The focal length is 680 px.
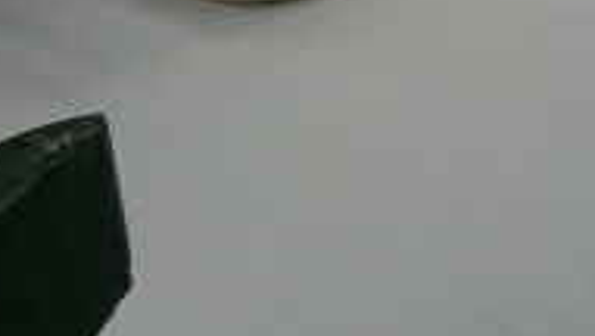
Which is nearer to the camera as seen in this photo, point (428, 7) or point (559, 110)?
point (559, 110)

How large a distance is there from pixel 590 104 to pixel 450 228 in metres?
0.09

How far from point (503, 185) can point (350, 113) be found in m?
0.07

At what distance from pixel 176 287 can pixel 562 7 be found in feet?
0.74

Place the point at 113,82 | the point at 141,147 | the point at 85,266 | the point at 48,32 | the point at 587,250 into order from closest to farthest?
the point at 85,266 → the point at 587,250 → the point at 141,147 → the point at 113,82 → the point at 48,32

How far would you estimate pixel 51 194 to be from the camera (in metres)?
0.08

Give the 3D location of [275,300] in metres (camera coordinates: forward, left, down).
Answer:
(0.187, 0.005, 0.036)

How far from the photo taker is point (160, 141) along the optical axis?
25.6 centimetres

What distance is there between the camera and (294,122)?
25.6 cm

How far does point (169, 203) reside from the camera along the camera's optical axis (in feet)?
0.74

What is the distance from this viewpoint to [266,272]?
196 millimetres

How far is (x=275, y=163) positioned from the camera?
9.34 inches

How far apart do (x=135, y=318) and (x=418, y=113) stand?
123 mm

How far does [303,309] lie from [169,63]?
15.7cm

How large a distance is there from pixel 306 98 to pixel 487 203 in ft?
0.30

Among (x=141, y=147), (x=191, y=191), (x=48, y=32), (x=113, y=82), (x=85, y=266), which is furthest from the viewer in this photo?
(x=48, y=32)

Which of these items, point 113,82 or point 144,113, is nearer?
point 144,113

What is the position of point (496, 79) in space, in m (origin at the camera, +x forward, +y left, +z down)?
(0.266, -0.081, -0.036)

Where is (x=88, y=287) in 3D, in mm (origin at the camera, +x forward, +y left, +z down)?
(87, 25, 14)

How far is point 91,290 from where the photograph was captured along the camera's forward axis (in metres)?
0.09

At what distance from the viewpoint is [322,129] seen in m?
0.25

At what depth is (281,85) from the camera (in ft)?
0.92

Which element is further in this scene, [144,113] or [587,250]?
[144,113]
